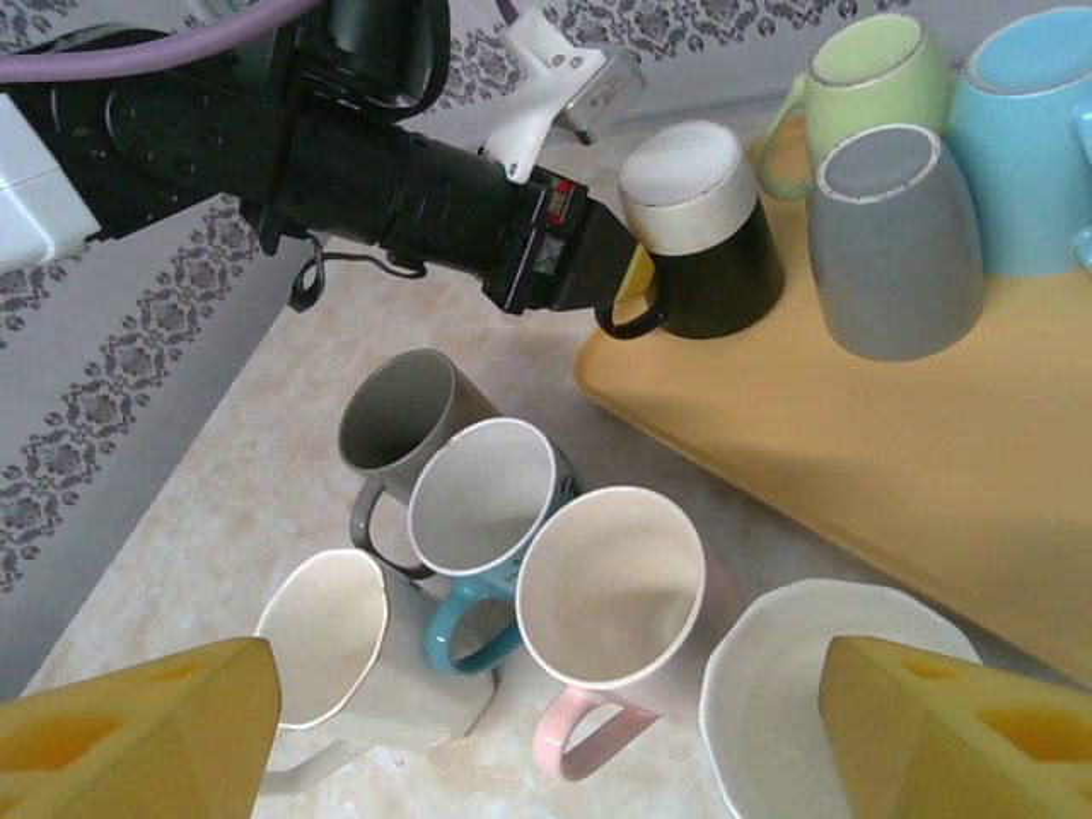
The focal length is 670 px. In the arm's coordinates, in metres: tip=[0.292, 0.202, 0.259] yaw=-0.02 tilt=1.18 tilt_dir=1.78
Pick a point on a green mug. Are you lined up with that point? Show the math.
Green mug: pixel (871, 75)
Spot straight below the gripper: (792, 812)
Offset right in the image ≈ 0.115 m
Offset up in the image ≈ 0.313 m
Image right, in the arm's axes = (cos(yaw), sin(yaw)) = (cos(-0.02), sin(-0.02)) = (1.000, -0.020)
Image up, in the arm's axes = (-sin(yaw), cos(yaw)) = (0.020, 1.000)
Move = offset right * image right + offset up * image up = 0.115 * (1.000, -0.020) + 0.313 * (0.020, 1.000) = (0.121, 0.311) m
Target = tip + move = (0.292, 0.202) + (0.121, 0.311) = (0.413, 0.513) m
Length of the move = sqrt(0.121^2 + 0.311^2) = 0.334 m
Lined up (within 0.02 m)? 0.334 >= 0.02, so no
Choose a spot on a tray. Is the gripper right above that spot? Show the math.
Tray: pixel (853, 446)
Spot straight below the gripper: (792, 812)
Offset right in the image ≈ 0.050 m
Offset up in the image ≈ 0.174 m
Image right, in the arm's axes = (cos(yaw), sin(yaw)) = (cos(-0.02), sin(-0.02)) = (1.000, -0.020)
Image up, in the arm's axes = (-sin(yaw), cos(yaw)) = (0.020, 1.000)
Move = offset right * image right + offset up * image up = 0.050 * (1.000, -0.020) + 0.174 * (0.020, 1.000) = (0.053, 0.173) m
Target = tip + move = (0.292, 0.202) + (0.053, 0.173) = (0.345, 0.375) m
Length of the move = sqrt(0.053^2 + 0.173^2) = 0.181 m
Lined up (within 0.02 m)? 0.181 >= 0.02, so no
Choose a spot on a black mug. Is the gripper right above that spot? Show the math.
Black mug: pixel (697, 238)
Spot straight below the gripper: (792, 812)
Offset right in the image ≈ 0.010 m, after correcting for the viewing angle (in raw pixels, the point is left of the landing spot)
Offset up in the image ≈ 0.266 m
Image right, in the arm's axes = (cos(yaw), sin(yaw)) = (cos(-0.02), sin(-0.02)) = (1.000, -0.020)
Image up, in the arm's axes = (-sin(yaw), cos(yaw)) = (0.020, 1.000)
Move = offset right * image right + offset up * image up = 0.010 * (1.000, -0.020) + 0.266 * (0.020, 1.000) = (0.015, 0.266) m
Target = tip + move = (0.292, 0.202) + (0.015, 0.266) = (0.307, 0.468) m
Length of the move = sqrt(0.015^2 + 0.266^2) = 0.266 m
Lined up (within 0.02 m)? 0.266 >= 0.02, so no
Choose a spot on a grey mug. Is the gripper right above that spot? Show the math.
Grey mug: pixel (893, 238)
Spot straight below the gripper: (792, 812)
Offset right in the image ≈ 0.094 m
Offset up in the image ≈ 0.221 m
Image right, in the arm's axes = (cos(yaw), sin(yaw)) = (cos(-0.02), sin(-0.02)) = (1.000, -0.020)
Image up, in the arm's axes = (-sin(yaw), cos(yaw)) = (0.020, 1.000)
Move = offset right * image right + offset up * image up = 0.094 * (1.000, -0.020) + 0.221 * (0.020, 1.000) = (0.098, 0.219) m
Target = tip + move = (0.292, 0.202) + (0.098, 0.219) = (0.390, 0.421) m
Length of the move = sqrt(0.098^2 + 0.219^2) = 0.240 m
Lined up (within 0.02 m)? 0.240 >= 0.02, so no
